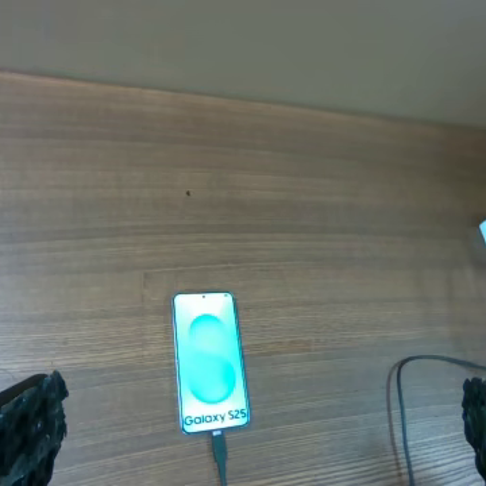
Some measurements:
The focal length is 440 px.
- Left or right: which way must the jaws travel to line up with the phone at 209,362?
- From what I can see, left.
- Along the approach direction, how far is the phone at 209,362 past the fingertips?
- 28.8 centimeters forward.
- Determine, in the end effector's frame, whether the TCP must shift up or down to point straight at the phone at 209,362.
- It's down.
